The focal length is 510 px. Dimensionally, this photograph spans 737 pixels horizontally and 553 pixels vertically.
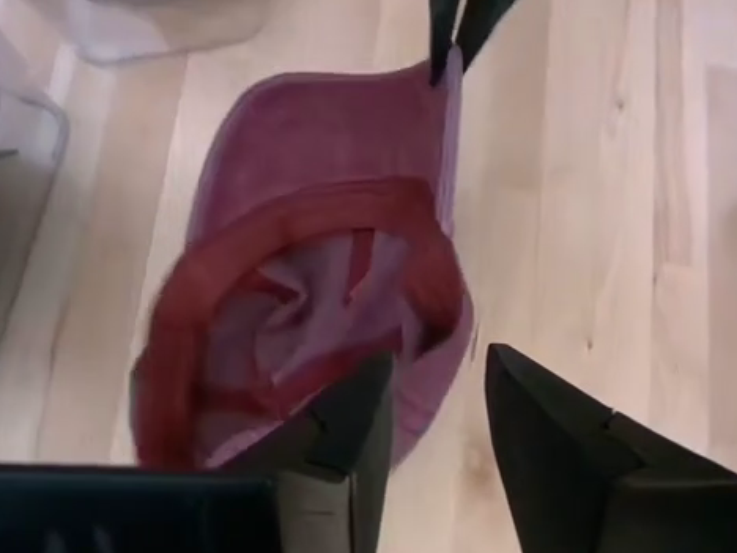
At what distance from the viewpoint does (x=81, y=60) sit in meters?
0.383

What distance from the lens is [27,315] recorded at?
1.141 feet

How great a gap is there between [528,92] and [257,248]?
0.261 metres

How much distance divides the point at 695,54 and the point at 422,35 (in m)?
0.240

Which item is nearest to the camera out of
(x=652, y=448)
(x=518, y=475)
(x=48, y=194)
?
(x=652, y=448)

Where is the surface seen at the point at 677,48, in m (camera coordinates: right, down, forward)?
(0.268, -0.198, 0.433)

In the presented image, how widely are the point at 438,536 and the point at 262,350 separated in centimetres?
18.2

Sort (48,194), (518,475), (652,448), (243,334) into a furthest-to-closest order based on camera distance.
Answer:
(48,194) > (243,334) > (518,475) > (652,448)

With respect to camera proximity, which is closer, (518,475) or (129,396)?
(518,475)

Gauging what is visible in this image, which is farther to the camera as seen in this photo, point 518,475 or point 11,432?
point 11,432

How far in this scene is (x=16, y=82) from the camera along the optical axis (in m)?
0.376

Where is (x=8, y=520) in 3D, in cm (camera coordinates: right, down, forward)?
(-2.5, 1.7, 3.6)

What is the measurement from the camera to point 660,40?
0.432 m

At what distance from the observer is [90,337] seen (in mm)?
350

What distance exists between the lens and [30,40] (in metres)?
0.382

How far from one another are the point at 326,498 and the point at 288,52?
1.309 ft

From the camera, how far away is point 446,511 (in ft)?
1.163

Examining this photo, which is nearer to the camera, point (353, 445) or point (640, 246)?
point (353, 445)

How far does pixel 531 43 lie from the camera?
16.57 inches

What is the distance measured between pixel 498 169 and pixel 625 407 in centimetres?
20.6

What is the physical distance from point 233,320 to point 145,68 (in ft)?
0.717

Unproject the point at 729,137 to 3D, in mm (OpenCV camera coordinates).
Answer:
(306, -117, 422)

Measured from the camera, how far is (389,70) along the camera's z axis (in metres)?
0.405
